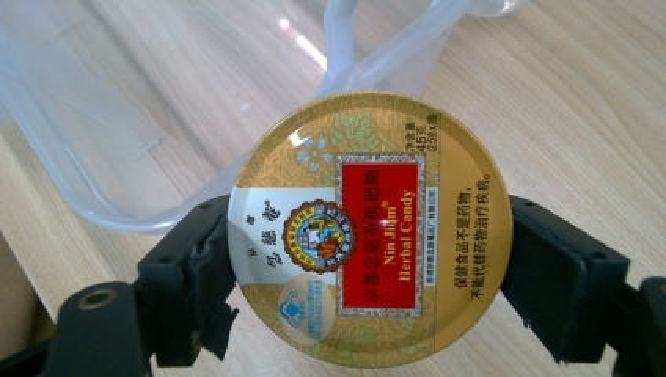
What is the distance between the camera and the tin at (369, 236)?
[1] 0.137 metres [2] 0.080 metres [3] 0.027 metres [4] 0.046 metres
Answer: 2
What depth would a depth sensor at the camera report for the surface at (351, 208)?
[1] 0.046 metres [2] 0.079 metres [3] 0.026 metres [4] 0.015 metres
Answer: 2
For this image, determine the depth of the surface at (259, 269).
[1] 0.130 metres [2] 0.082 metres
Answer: 2
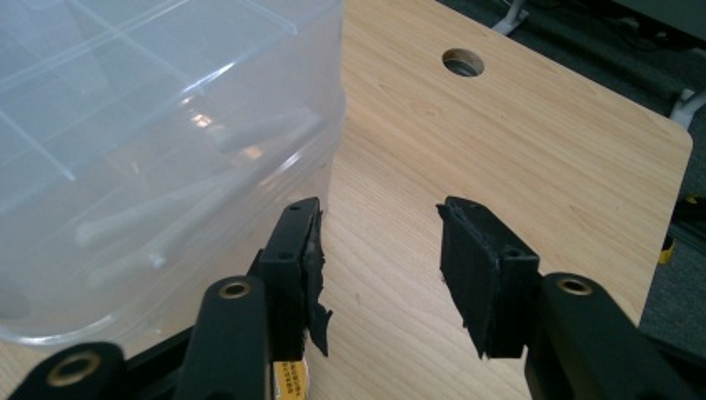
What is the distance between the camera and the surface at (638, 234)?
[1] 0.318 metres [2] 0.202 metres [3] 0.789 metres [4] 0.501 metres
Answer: 1
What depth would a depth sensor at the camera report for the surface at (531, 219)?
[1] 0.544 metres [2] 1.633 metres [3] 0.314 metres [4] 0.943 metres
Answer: 3
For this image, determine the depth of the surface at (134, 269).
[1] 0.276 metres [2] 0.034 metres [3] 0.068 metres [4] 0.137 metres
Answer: 4
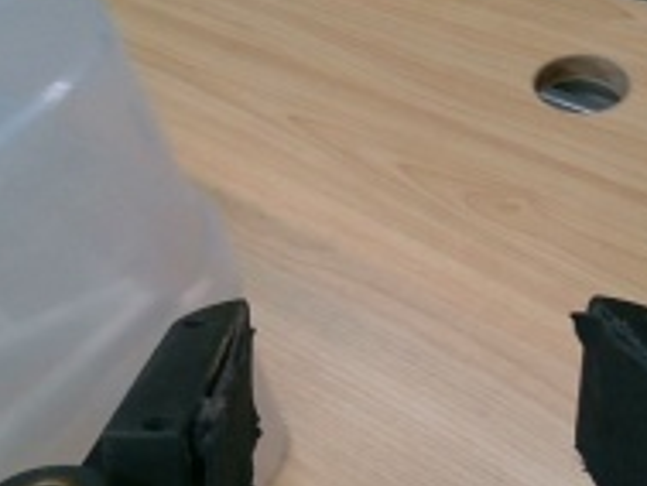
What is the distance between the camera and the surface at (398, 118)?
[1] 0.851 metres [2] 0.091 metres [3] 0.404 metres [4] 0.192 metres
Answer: 3
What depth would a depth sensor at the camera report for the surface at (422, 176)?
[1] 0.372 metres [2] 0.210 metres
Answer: 1
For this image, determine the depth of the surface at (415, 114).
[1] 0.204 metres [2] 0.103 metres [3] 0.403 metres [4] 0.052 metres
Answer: 3
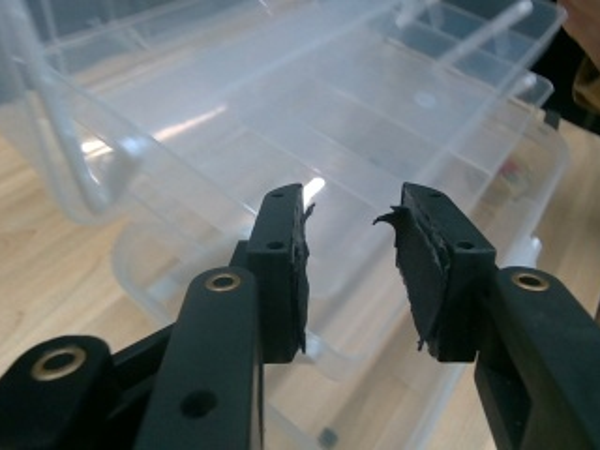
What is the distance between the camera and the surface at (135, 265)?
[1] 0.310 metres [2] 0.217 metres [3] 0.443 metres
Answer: 2
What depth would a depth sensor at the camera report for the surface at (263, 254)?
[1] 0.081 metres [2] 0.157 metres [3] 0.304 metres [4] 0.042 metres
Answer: 1
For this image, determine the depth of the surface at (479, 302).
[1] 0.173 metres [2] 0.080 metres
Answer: 2
